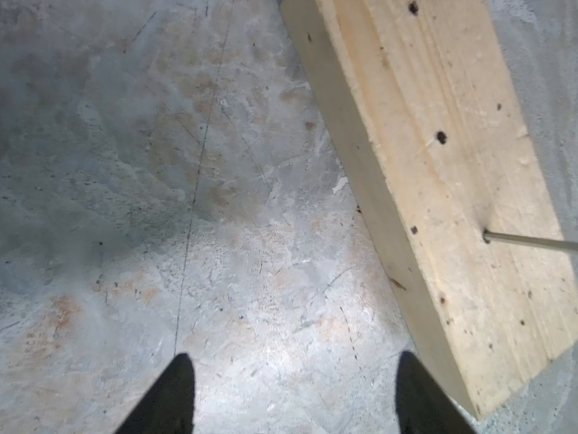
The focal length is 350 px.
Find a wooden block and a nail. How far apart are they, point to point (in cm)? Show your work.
Wooden block: pixel (384, 6), depth ≈ 14.4 cm
Nail: pixel (543, 244), depth ≈ 12.9 cm
Difference in the image plane ≈ 10.4 cm
Depth difference = 14.4 − 12.9 = 1.5 cm
Straight-line distance = √(difference in the image plane² + depth difference²) = √(10.4² + 1.5²) = 10.5 cm
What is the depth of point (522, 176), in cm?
16.4
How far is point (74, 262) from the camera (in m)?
0.149
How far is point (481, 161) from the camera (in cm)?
15.7
